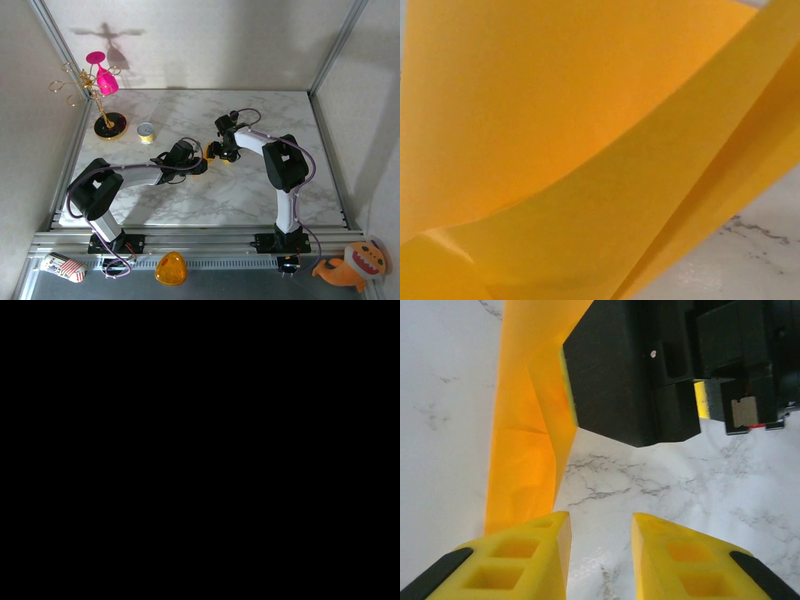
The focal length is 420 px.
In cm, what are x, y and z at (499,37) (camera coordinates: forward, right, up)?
(8.1, -1.8, 2.0)

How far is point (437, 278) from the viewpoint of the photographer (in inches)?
3.68

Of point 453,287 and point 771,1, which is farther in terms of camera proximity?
point 453,287

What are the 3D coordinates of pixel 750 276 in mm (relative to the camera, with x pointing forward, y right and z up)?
(76, 28, -24)

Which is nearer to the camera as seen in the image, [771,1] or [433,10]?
[771,1]

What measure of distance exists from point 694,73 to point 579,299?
5.0 centimetres

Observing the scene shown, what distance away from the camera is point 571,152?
82mm

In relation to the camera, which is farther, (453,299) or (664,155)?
(453,299)

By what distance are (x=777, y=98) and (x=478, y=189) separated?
63 mm

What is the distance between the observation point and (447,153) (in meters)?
0.093

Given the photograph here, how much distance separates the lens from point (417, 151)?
9.7cm

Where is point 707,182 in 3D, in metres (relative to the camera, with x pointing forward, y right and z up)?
(0.072, 0.019, -0.006)

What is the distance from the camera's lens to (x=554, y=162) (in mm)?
84

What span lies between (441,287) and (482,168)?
2.8cm

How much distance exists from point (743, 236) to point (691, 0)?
0.042 metres

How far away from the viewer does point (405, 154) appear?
0.099 meters

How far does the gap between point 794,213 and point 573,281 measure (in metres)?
0.043

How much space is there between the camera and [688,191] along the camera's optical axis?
72 millimetres

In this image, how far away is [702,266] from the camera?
79 millimetres

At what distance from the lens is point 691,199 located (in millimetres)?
74
